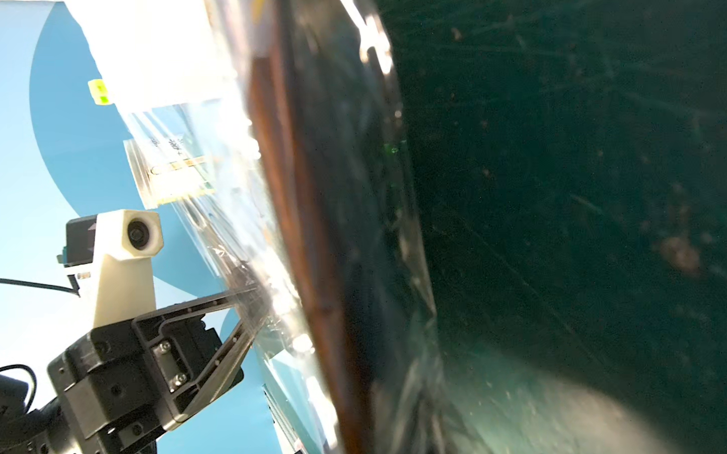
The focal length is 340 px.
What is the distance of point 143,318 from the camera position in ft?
0.700

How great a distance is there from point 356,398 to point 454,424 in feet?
0.246

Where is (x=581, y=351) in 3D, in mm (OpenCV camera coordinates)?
(52, 28, 77)

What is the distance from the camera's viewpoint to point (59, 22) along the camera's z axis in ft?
1.944

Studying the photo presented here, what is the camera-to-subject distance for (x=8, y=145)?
565 millimetres

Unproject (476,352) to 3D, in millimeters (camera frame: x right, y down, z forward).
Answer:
(37, 38, 108)

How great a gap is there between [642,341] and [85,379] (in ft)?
0.800

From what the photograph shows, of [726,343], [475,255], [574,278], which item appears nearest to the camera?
[726,343]

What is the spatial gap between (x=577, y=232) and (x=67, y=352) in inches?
9.81

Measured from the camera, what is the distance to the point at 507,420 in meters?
0.105

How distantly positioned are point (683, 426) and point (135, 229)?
28.3cm

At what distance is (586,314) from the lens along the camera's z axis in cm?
7.3

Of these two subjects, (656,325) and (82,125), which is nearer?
(656,325)

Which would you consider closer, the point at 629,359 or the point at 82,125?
the point at 629,359

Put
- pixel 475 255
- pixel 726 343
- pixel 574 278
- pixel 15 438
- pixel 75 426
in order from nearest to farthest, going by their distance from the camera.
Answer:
pixel 726 343, pixel 574 278, pixel 475 255, pixel 75 426, pixel 15 438

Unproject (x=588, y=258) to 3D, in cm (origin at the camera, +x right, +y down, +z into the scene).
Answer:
(4.8, 0.6, 6.9)

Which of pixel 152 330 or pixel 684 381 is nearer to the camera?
pixel 684 381

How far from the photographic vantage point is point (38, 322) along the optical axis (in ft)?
1.955

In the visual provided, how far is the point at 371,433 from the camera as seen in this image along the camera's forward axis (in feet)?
0.222

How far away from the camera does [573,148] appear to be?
0.063 m

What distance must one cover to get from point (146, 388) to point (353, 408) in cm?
19.2

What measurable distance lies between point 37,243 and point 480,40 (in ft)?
2.419

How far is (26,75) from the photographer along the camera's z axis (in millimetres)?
576
